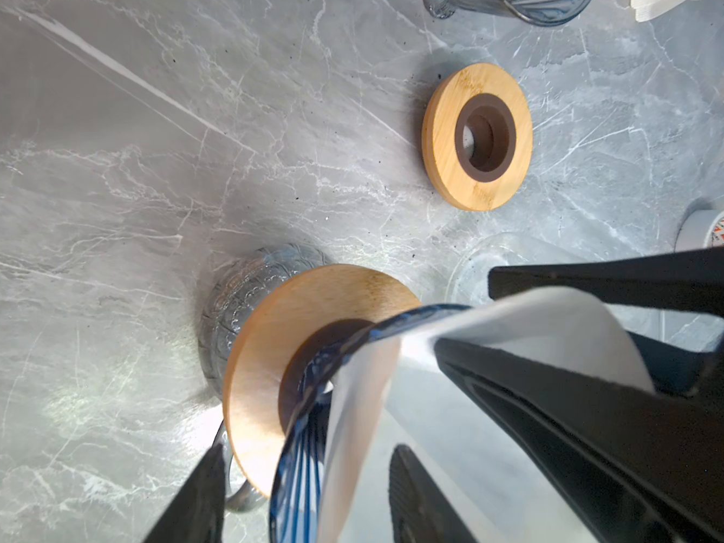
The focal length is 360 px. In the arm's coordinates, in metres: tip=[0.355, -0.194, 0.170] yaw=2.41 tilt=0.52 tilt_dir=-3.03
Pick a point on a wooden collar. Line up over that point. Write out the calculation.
Wooden collar: at (281, 346)
Going straight down, the gripper lands at: (261, 389)
Error right in the image ≈ 0.008 m
Error up in the image ≈ 0.015 m
Image right, in the arm's axes = (cos(yaw), sin(yaw)) = (cos(2.41), sin(2.41)) = (-0.744, 0.668)
Image up, in the arm's axes = (-sin(yaw), cos(yaw)) = (-0.668, -0.744)
Move = error right × image right + error up × image up = 0.008 × (-0.744, 0.668) + 0.015 × (-0.668, -0.744) = (-0.016, -0.006) m
Target = tip + move = (0.355, -0.194) + (-0.016, -0.006) = (0.339, -0.200) m
Distance to move = √((-0.016)² + (-0.006)²) = 0.017 m
Lined up to begin with (within 0.02 m)? 0.017 < 0.02, so yes
